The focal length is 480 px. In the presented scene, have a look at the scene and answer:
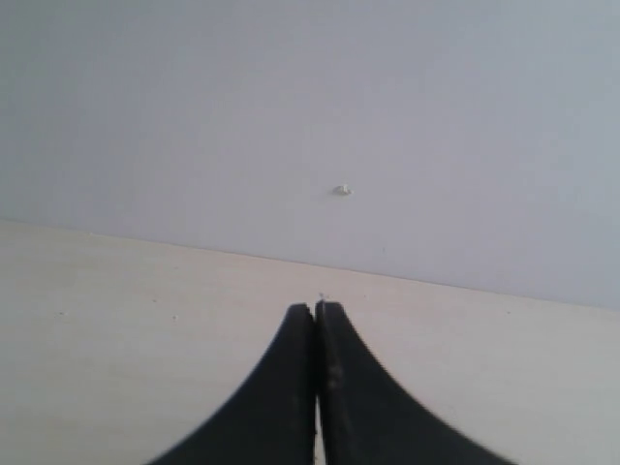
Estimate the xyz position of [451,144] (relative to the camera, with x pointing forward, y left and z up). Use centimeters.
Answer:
(63.3, -19.0, 8.7)

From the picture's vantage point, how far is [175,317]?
52.2 cm

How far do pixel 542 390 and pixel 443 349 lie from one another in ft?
0.36

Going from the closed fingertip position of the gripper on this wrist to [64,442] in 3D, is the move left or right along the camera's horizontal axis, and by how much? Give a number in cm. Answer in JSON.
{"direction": "left", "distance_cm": 17.9}

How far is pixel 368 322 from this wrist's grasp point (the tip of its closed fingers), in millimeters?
489

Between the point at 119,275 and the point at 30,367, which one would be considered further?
the point at 119,275

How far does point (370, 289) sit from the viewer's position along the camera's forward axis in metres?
0.68

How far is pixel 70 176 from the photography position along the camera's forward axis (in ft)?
2.05

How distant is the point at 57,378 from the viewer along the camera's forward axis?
0.41 metres

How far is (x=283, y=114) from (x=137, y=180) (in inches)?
8.37

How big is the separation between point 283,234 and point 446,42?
0.33 m

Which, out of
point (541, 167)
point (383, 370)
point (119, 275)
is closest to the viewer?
point (383, 370)

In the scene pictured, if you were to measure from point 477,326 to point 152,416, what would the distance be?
1.415 ft

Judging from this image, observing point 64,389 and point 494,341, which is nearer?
point 64,389

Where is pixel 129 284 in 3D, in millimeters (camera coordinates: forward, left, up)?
(565, 211, -87)

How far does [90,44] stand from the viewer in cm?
55.5

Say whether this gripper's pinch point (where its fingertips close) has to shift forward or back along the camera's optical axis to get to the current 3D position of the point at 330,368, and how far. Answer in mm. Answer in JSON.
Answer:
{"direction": "back", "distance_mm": 35}

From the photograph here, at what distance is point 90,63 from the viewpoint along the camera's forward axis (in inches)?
22.21

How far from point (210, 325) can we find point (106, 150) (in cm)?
26.7

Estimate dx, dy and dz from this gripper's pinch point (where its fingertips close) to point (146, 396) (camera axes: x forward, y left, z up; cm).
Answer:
(28.9, 13.9, -12.6)

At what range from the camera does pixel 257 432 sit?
0.216 feet

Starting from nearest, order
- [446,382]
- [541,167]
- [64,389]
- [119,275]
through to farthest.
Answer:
[64,389] < [446,382] < [119,275] < [541,167]

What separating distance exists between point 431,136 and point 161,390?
438 mm

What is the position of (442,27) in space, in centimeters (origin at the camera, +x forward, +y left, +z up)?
(56.7, -15.8, 21.6)

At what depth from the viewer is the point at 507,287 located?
74.0 centimetres

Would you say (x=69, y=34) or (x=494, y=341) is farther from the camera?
(x=494, y=341)

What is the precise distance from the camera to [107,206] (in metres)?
0.65
